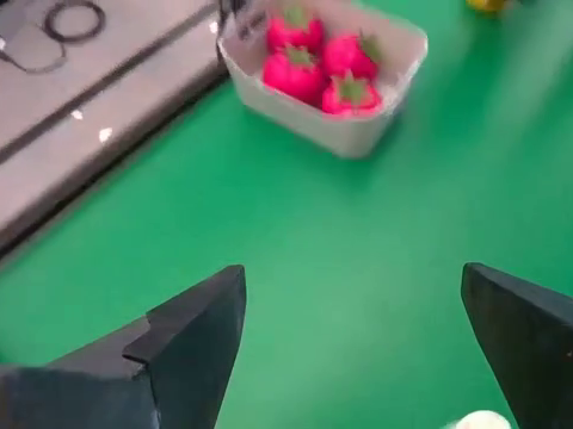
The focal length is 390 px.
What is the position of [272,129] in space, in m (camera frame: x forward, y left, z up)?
(0.465, 0.015, 0.102)

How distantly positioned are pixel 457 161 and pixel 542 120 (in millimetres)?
130

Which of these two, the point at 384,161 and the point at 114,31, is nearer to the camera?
the point at 384,161

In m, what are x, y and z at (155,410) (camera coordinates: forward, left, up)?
(0.065, 0.021, -0.032)

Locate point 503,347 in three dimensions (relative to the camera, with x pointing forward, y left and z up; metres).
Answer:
(0.084, -0.049, -0.030)

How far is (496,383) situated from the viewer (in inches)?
12.61

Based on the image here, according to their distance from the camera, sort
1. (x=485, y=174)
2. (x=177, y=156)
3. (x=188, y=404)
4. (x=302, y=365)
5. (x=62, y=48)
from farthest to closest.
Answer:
(x=62, y=48) → (x=177, y=156) → (x=485, y=174) → (x=302, y=365) → (x=188, y=404)

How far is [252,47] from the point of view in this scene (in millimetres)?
457

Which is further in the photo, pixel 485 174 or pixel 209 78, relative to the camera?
pixel 209 78

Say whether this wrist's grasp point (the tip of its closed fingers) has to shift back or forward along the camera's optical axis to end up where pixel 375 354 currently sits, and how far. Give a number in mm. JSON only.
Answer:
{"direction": "forward", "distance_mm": 231}

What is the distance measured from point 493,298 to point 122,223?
0.400 metres

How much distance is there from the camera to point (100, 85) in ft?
5.313

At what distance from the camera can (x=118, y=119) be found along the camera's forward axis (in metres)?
1.523

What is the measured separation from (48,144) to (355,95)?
1.451 metres

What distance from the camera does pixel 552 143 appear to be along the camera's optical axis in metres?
0.430

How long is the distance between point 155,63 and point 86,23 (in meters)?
0.366

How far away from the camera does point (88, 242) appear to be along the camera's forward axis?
41.2 cm

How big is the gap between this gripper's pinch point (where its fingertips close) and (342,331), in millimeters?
261

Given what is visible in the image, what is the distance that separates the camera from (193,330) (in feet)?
0.251

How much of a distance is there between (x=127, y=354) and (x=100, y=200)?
414 mm

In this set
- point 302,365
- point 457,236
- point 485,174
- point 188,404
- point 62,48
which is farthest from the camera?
point 62,48

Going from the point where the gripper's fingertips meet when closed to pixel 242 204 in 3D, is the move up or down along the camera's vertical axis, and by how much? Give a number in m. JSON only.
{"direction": "up", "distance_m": 0.031}

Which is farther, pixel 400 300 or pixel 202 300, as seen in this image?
pixel 400 300

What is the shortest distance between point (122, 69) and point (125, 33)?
0.693ft

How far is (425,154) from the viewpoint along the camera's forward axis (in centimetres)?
43.5

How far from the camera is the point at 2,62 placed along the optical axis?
1.704 metres

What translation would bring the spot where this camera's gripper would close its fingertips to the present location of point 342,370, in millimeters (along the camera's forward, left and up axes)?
(228, -31, -117)
